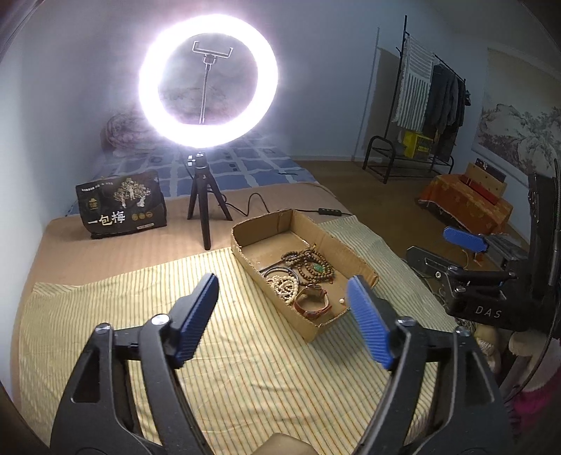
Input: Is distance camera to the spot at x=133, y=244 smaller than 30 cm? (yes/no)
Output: No
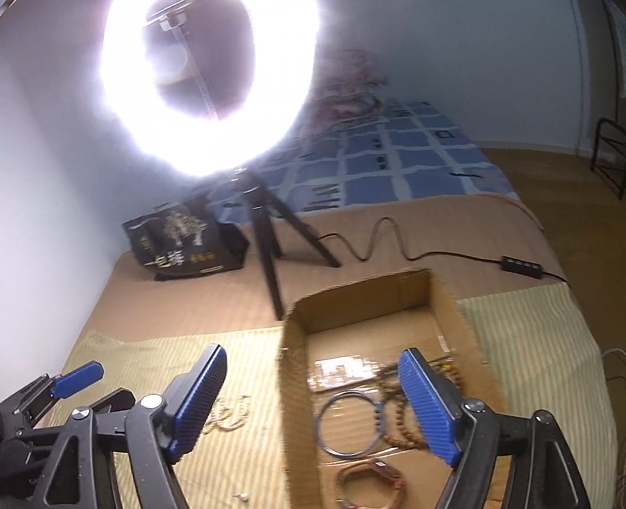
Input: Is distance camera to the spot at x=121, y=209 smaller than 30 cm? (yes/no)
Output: No
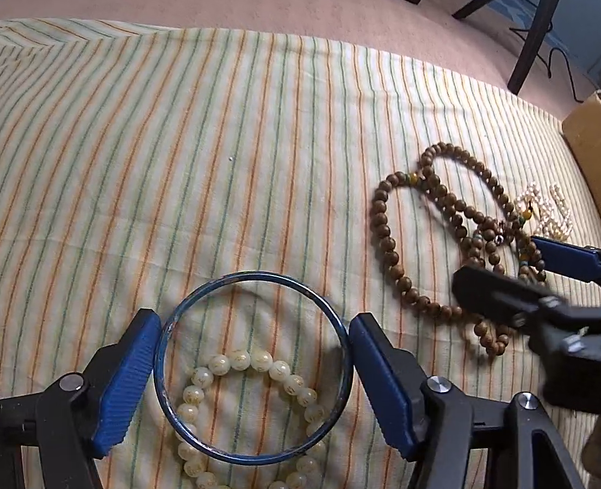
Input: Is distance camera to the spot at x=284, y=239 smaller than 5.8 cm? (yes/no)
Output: No
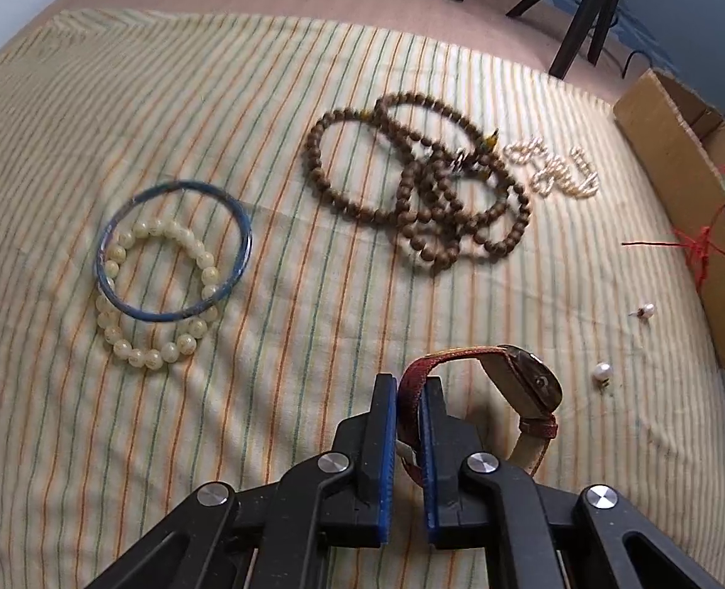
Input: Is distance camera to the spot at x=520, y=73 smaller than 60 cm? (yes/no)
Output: Yes
